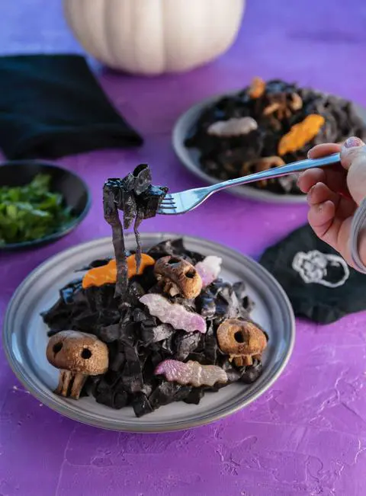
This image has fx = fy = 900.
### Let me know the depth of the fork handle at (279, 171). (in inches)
28.7 in.

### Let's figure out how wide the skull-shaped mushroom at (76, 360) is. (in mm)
48 mm.

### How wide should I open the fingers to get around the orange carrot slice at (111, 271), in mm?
19 mm.

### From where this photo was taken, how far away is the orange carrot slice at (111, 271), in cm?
73.6 cm.

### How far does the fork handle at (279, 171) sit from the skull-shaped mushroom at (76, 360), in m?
0.220 m.

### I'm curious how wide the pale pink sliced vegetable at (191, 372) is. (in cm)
1.9 cm.

